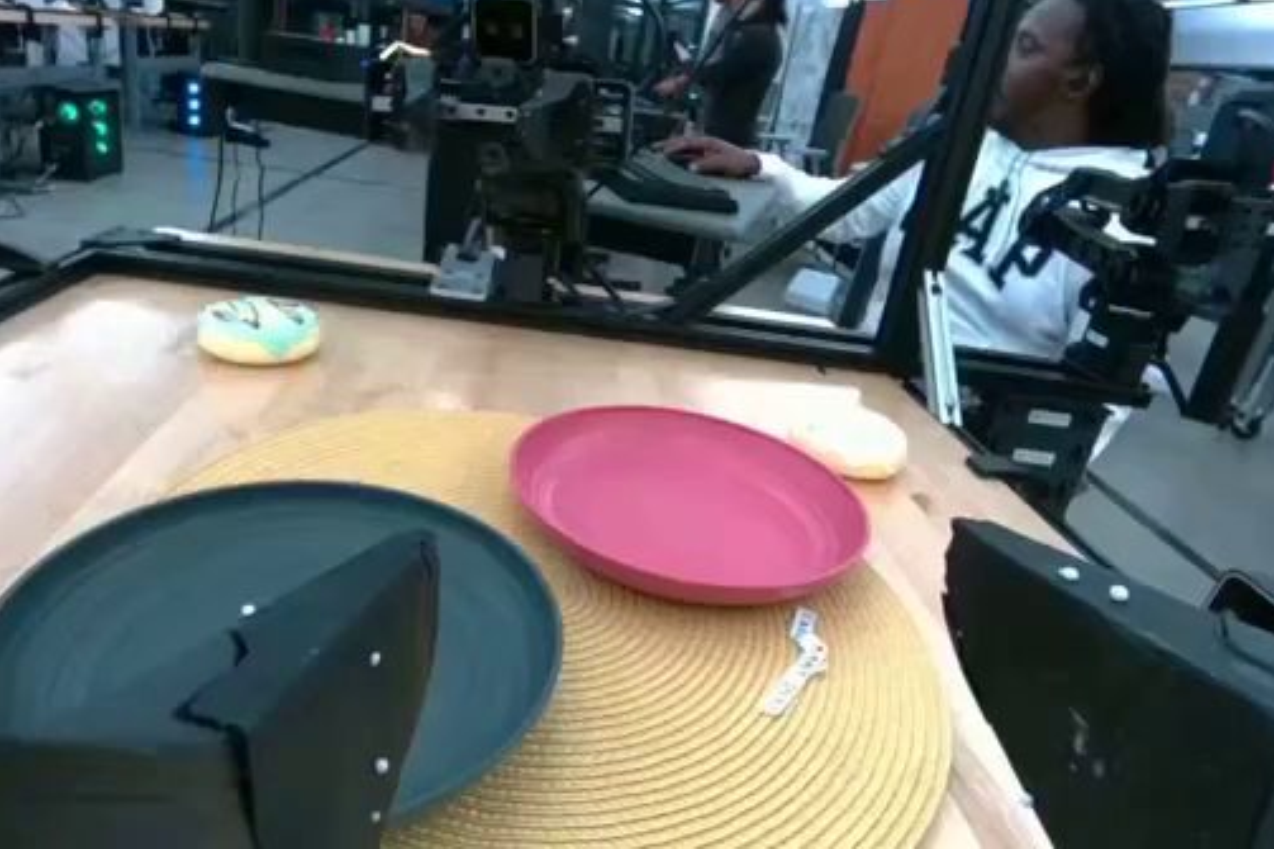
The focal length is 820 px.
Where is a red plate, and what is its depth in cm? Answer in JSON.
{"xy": [695, 508], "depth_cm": 47.4}
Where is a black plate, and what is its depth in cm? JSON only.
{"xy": [155, 579], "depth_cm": 32.7}
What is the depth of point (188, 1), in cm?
431.3
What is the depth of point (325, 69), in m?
1.14
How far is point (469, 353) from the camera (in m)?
0.67
